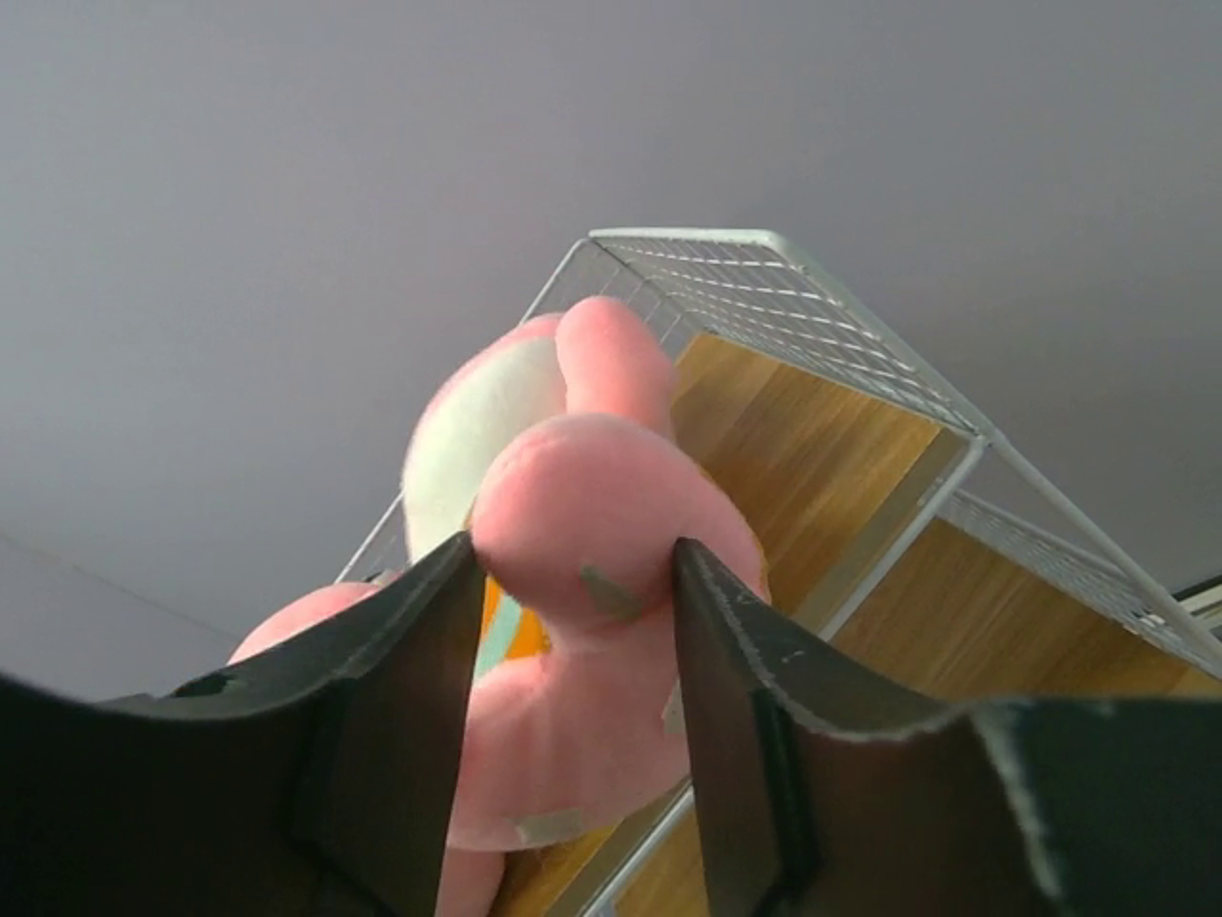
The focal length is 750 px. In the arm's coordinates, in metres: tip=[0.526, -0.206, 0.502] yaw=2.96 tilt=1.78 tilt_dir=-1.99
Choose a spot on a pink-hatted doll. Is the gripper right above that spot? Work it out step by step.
Pink-hatted doll: at (545, 449)
Where the gripper would land: (578, 552)
Error right in the picture ≈ 0.008 m (measured in the arm's xy plane; from this camera angle, the point appears left of the landing spot)
Error up in the picture ≈ 0.011 m
Picture right, in the arm's axes = (cos(yaw), sin(yaw)) = (cos(2.96), sin(2.96)) = (-0.984, 0.181)
Picture up, in the arm's axes = (-sin(yaw), cos(yaw)) = (-0.181, -0.984)
Move = error right × picture right + error up × picture up = 0.008 × (-0.984, 0.181) + 0.011 × (-0.181, -0.984) = (-0.010, -0.009) m
Goal = tip + move = (0.526, -0.206) + (-0.010, -0.009) = (0.516, -0.215) m
Distance to move = √((-0.010)² + (-0.009)²) = 0.013 m
Lined up (within 0.02 m)? 0.013 < 0.02, so yes
